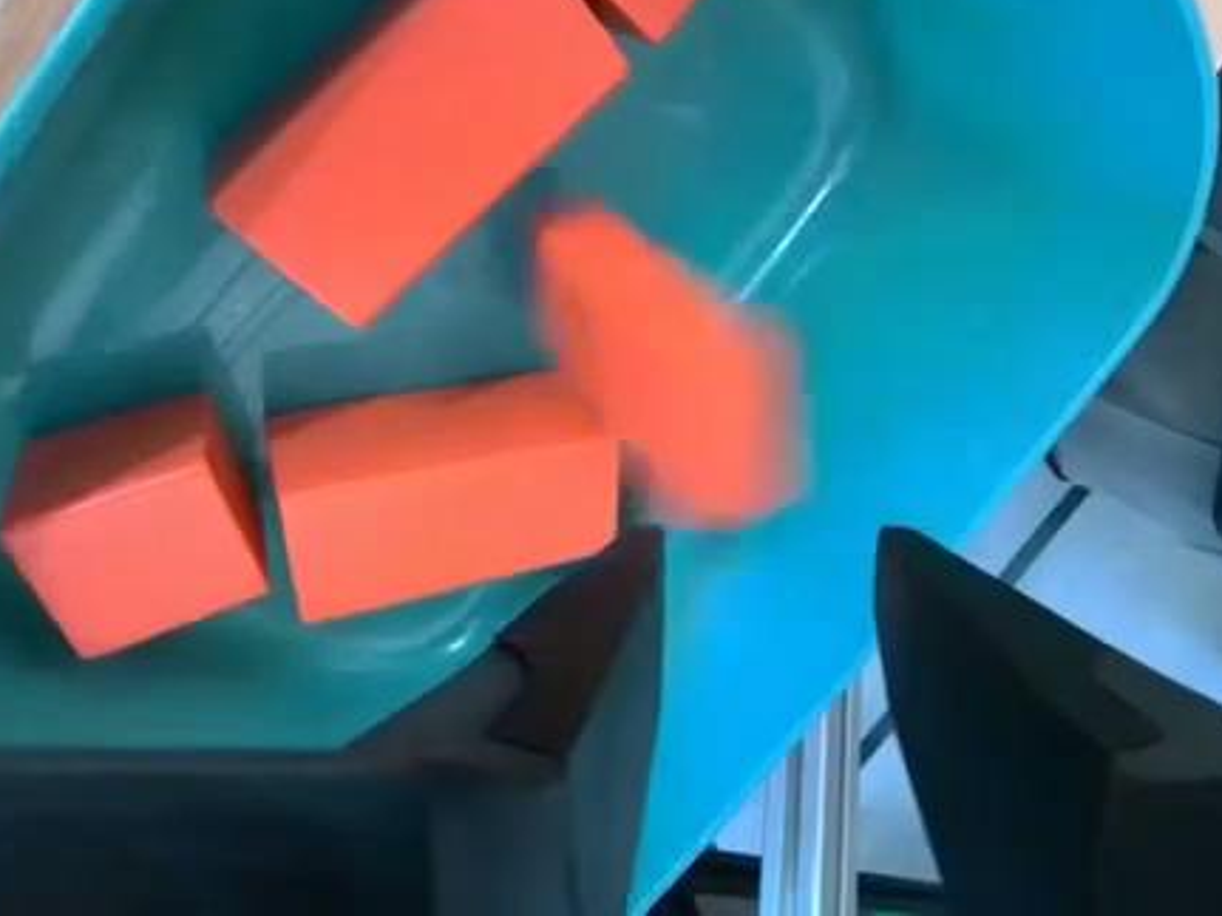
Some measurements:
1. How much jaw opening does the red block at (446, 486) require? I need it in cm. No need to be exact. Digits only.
4
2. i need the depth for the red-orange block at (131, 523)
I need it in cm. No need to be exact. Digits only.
15
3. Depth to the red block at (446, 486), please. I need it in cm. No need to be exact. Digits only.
17
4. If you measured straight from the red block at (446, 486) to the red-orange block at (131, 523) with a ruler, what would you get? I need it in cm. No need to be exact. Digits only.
5
